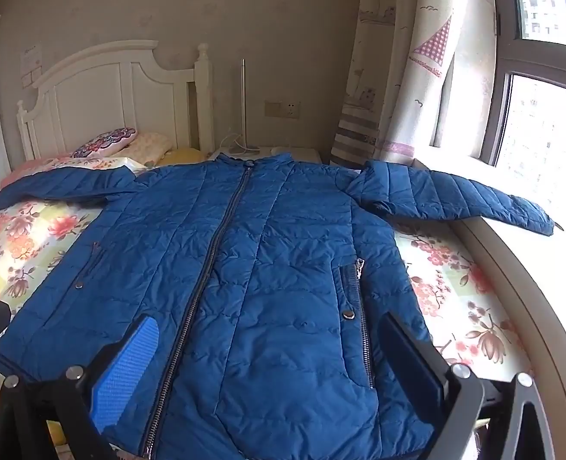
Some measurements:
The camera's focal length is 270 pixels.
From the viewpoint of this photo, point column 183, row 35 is 988 millimetres away.
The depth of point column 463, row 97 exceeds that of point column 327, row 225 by 341 millimetres.
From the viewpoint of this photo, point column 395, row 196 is 456 millimetres away.
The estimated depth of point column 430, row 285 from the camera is 339 millimetres.
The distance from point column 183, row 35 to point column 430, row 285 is 1410 millimetres.
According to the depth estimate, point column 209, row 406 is 171 millimetres from the camera.
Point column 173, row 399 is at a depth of 175 millimetres.
